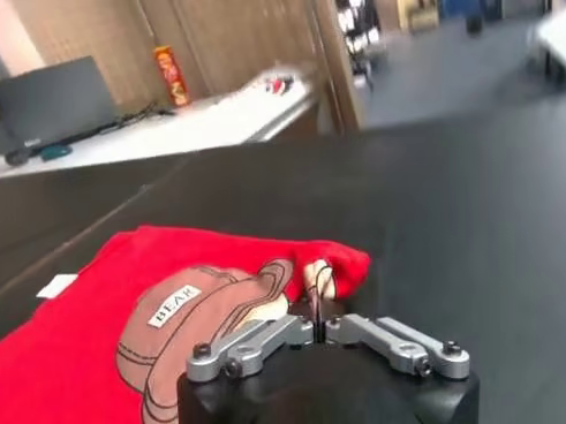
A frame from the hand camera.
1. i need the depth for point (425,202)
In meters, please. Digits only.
0.30
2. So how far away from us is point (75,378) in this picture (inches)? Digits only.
9
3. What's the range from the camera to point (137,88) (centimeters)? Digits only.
187
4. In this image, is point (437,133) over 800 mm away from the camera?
no
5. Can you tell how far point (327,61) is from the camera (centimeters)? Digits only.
113
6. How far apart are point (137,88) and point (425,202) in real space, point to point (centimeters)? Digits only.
187
